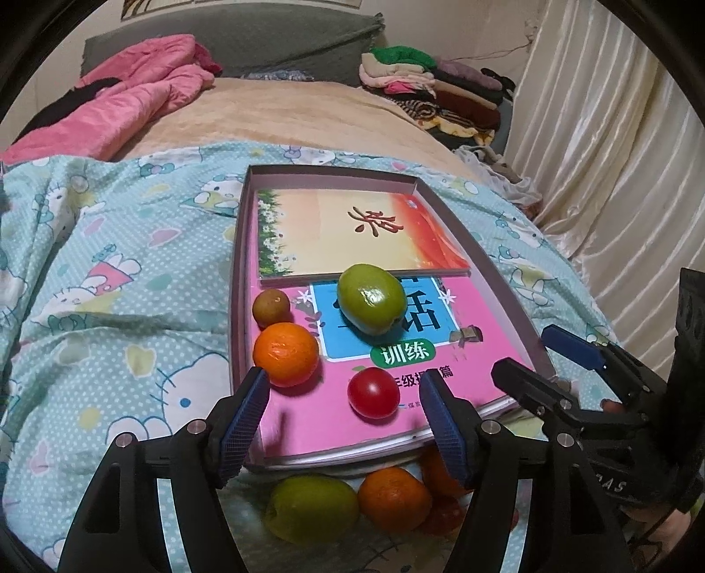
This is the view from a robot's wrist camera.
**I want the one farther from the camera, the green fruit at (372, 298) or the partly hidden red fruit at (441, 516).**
It would be the green fruit.

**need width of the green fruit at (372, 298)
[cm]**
The green fruit at (372, 298): about 5.0 cm.

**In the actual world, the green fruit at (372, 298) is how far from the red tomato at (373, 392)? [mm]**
~60 mm

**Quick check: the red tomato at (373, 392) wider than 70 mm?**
no

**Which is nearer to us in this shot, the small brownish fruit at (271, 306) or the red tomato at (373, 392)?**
Closer: the red tomato

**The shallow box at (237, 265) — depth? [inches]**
About 7.1 in.

